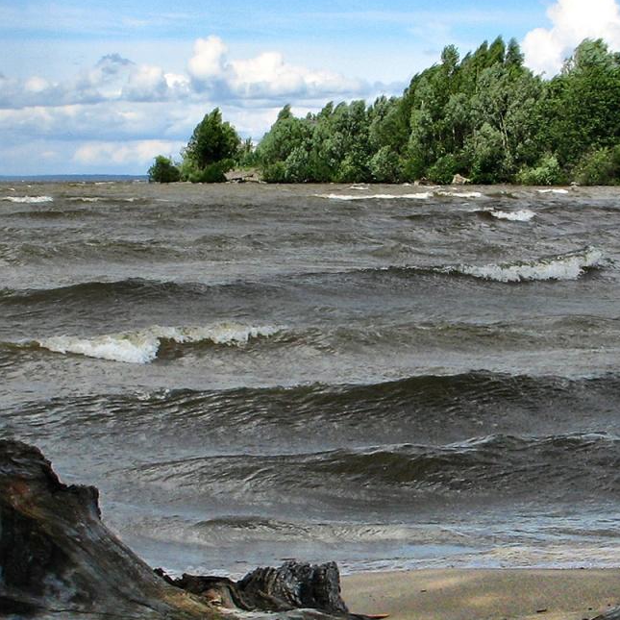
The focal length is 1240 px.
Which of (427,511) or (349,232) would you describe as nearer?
(427,511)

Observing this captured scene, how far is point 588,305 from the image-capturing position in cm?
1821

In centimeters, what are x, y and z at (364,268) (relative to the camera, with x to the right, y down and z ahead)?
(94, -71, 2130)

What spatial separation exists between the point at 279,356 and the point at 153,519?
256 inches

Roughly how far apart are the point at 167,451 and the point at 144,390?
83.5 inches

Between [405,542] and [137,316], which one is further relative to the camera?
[137,316]

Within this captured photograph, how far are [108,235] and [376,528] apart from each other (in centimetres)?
1965

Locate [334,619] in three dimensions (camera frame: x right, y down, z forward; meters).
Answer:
(0.07, 0.86, 3.42)

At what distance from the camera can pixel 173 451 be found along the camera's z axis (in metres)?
9.88

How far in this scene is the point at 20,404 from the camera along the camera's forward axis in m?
11.4

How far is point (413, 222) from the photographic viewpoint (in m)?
31.6

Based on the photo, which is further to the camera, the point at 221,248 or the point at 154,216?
the point at 154,216

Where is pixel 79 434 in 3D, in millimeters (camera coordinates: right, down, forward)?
(-1901, 1028, 10414)

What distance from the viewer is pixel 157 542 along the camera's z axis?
7245 millimetres

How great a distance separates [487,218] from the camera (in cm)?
3377

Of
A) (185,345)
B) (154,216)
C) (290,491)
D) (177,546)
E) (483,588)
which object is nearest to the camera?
(483,588)

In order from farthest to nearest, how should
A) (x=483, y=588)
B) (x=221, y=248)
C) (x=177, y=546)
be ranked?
1. (x=221, y=248)
2. (x=177, y=546)
3. (x=483, y=588)

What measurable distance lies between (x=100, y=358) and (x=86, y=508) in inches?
412

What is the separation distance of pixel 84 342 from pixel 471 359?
446cm

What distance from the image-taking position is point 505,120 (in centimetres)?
7626

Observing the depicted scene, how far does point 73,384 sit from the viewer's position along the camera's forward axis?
1241 cm

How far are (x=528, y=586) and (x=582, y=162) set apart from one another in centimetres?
6889

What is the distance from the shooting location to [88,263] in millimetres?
22641
